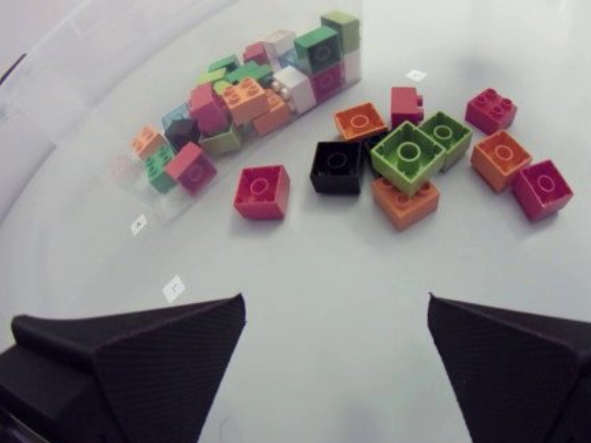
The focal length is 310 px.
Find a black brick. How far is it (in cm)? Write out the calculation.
Pixel: (336, 166)
Opposite edges: (338, 141), (338, 195)
Size in the image = 195 - 141 = 54 px
Physical size ≈ 3.8 cm
Depth = focal length * physical size / size in the image = 310 * 3.8 / 54 = 21.8 cm
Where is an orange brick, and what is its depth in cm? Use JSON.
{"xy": [405, 202], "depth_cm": 18.5}
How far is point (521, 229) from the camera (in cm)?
18.1
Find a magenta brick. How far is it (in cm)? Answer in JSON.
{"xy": [540, 191], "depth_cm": 17.1}
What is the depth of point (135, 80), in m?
0.14
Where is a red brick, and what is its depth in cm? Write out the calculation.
Pixel: (261, 191)
Opposite edges: (261, 166), (261, 220)
Size in the image = 220 - 166 = 54 px
Physical size ≈ 3.8 cm
Depth = focal length * physical size / size in the image = 310 * 3.8 / 54 = 21.8 cm
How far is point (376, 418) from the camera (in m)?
0.15
